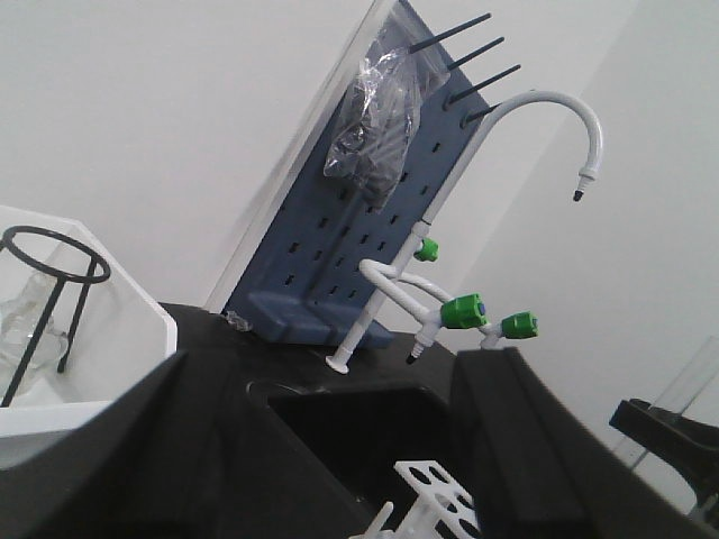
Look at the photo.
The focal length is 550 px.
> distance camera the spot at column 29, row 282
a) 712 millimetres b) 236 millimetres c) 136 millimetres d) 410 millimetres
d
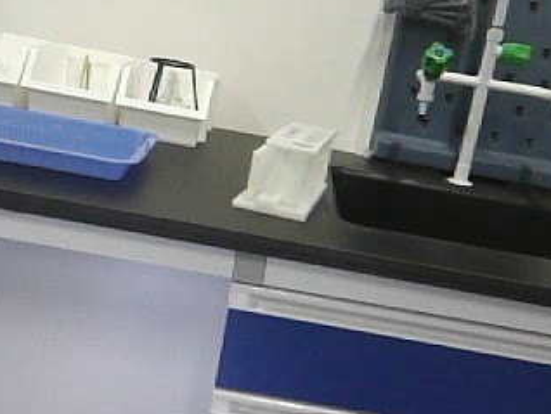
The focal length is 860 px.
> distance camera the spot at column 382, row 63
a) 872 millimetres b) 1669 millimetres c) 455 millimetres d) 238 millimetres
b
